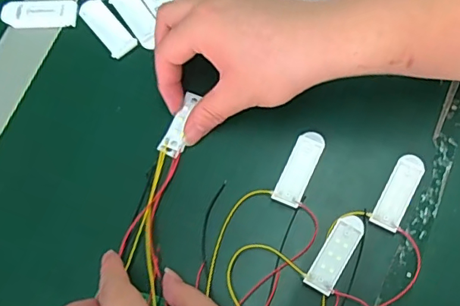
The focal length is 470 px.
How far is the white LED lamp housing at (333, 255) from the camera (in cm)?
32.0
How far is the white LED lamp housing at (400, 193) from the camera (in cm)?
33.0
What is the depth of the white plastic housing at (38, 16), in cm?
36.7
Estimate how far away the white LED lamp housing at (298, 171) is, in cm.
33.4
